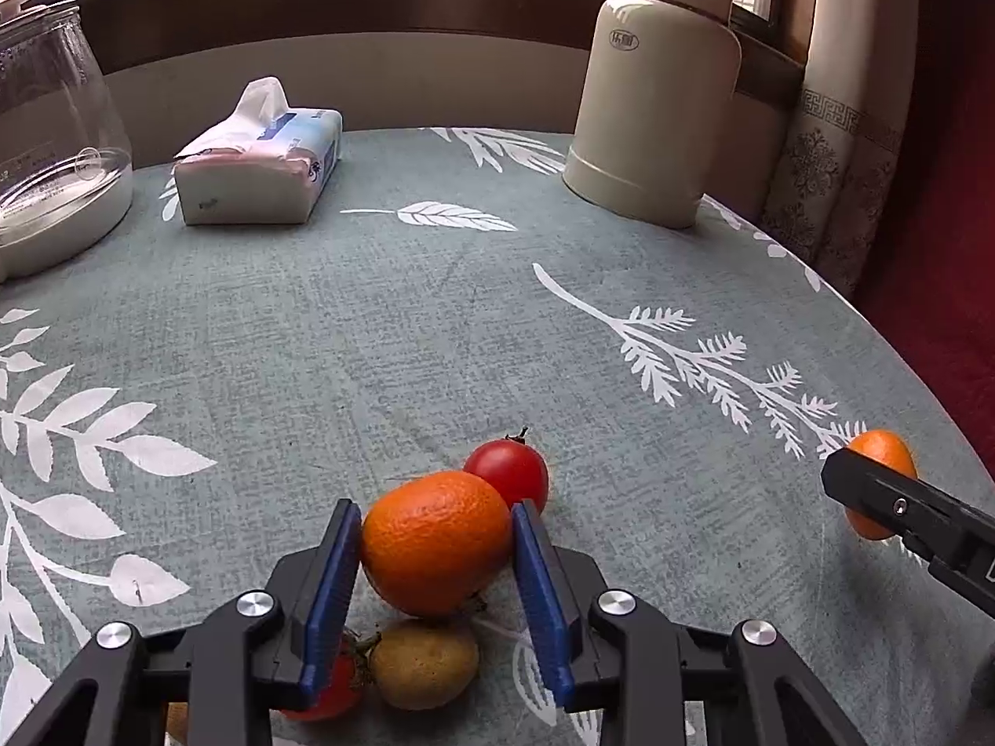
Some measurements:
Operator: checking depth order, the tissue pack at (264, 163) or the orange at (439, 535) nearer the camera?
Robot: It's the orange.
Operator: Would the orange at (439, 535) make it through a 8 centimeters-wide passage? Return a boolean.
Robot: True
